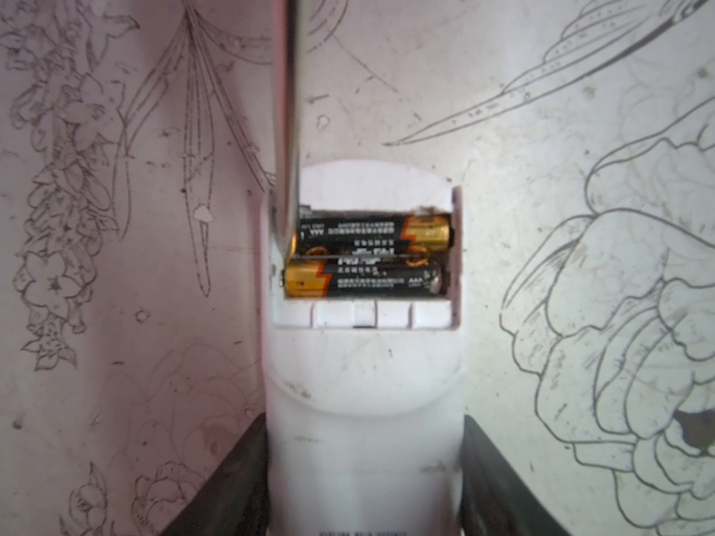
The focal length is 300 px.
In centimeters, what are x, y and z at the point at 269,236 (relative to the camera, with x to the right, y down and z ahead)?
(-2.3, -0.8, 8.1)

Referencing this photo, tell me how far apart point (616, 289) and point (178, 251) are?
0.459ft

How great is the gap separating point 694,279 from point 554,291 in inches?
1.70

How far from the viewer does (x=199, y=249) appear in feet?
0.322

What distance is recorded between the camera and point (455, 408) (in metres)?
0.080

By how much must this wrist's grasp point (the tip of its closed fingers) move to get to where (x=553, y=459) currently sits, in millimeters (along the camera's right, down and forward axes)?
(62, 9, 1)

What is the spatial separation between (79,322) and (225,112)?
3.16 inches

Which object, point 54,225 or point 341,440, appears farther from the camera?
point 54,225

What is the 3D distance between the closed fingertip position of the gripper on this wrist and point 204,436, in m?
0.052

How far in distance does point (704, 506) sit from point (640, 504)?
0.78 inches

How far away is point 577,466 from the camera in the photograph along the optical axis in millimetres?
96

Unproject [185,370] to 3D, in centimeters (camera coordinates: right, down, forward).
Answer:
(-5.6, 3.1, 10.0)

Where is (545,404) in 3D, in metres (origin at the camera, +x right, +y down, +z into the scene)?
(0.060, 0.041, 0.096)

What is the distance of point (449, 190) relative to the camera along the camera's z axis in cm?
8.0

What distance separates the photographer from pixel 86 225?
0.099 m

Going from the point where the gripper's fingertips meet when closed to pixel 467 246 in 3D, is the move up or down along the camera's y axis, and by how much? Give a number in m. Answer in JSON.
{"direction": "up", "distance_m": 0.055}

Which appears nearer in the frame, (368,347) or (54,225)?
(368,347)

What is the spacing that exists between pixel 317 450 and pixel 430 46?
11.5 centimetres

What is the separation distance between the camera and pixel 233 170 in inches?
3.79

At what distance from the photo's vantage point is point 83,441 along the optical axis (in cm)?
10.3

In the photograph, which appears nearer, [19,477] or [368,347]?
[368,347]

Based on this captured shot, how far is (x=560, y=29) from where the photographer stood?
90 millimetres

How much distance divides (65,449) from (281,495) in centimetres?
8.0

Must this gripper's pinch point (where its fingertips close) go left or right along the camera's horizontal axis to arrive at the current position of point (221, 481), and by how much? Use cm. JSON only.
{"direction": "left", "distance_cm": 3.2}

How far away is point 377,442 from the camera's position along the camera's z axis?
0.079 metres
